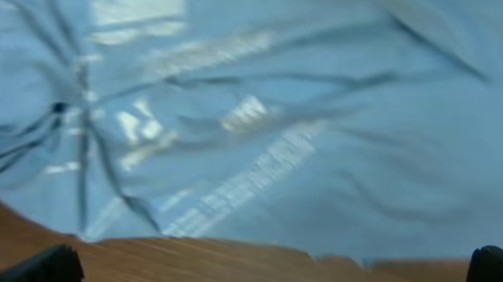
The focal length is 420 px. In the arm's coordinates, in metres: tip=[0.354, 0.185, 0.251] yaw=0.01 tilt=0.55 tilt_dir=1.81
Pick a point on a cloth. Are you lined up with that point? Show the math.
Cloth: at (235, 83)
Spot straight below the gripper: (315, 189)
Error right in the image ~ -0.072 m
Error up in the image ~ 0.093 m
Image right, in the arm's axes = (cos(yaw), sin(yaw)) = (cos(0.01), sin(0.01)) = (1.000, 0.010)
Image up, in the arm's axes = (-sin(yaw), cos(yaw)) = (-0.010, 1.000)
Move = error right * image right + error up * image up = -0.072 * (1.000, 0.010) + 0.093 * (-0.010, 1.000) = (-0.073, 0.092) m
New position = tip + move = (0.354, 0.185) + (-0.073, 0.092) = (0.281, 0.277) m
Distance to move = sqrt((-0.073)**2 + 0.092**2) = 0.117 m
Lined up (within 0.02 m)? 0.117 >= 0.02, so no
